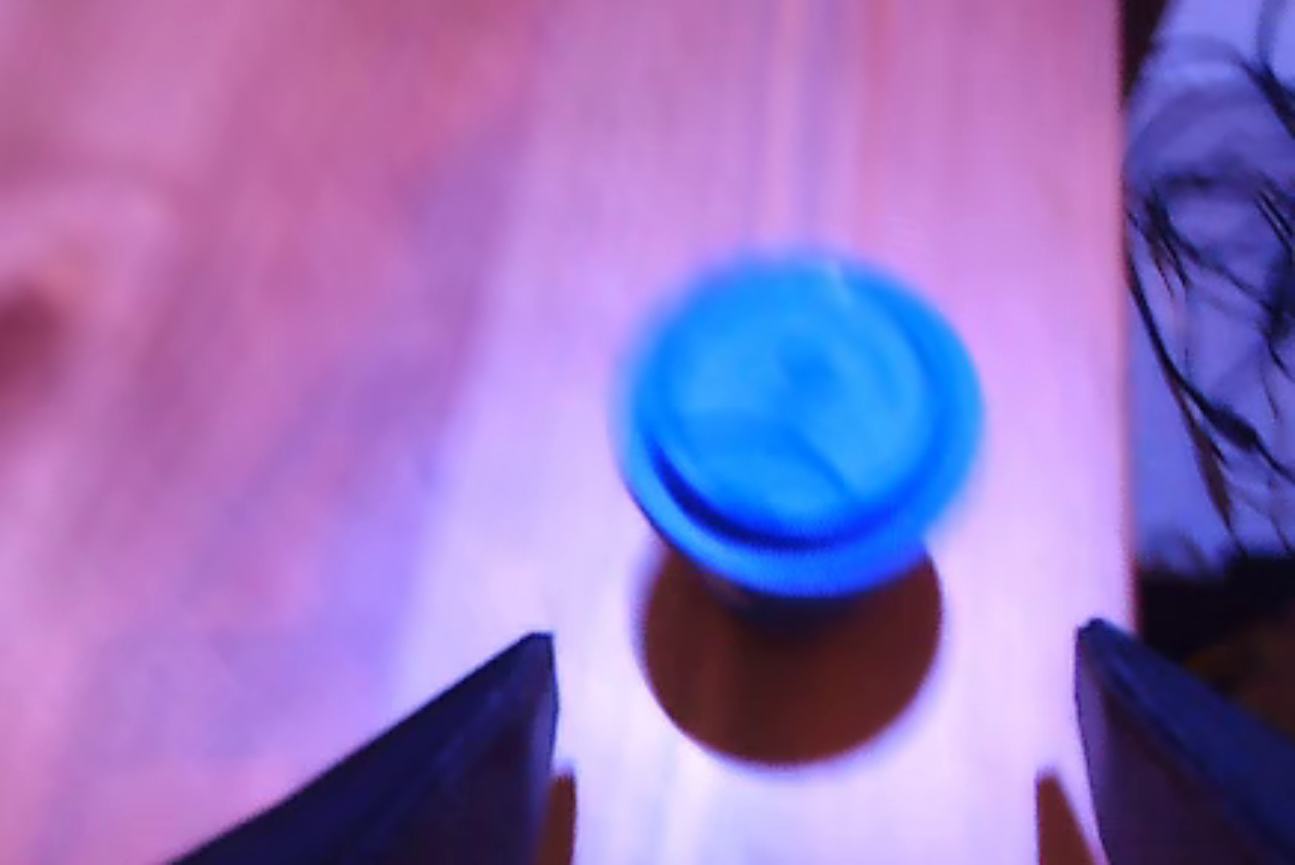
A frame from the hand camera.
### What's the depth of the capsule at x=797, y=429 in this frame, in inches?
Roughly 5 in from the viewpoint.

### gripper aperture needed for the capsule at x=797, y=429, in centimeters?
About 3 cm, judging by the image.

